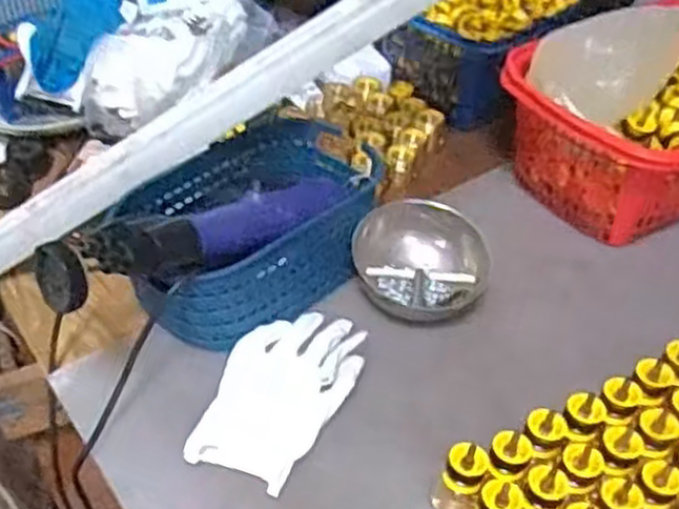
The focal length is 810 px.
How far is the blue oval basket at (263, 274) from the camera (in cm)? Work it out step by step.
Edge pixels: (136, 298), (375, 162)
True size ≈ 22.6 cm
Apparent size = √((375 − 136)² + (298 − 162)²) = 275 px
Depth = focal length × true size ÷ apparent size = 810 × 22.6 ÷ 275 = 66.6 cm
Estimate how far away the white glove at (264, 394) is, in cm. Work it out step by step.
Edge pixels: (352, 322), (266, 494)
True size ≈ 14.5 cm
Apparent size = √((352 − 266)² + (494 − 322)²) = 192 px
Depth = focal length × true size ÷ apparent size = 810 × 14.5 ÷ 192 = 61.2 cm
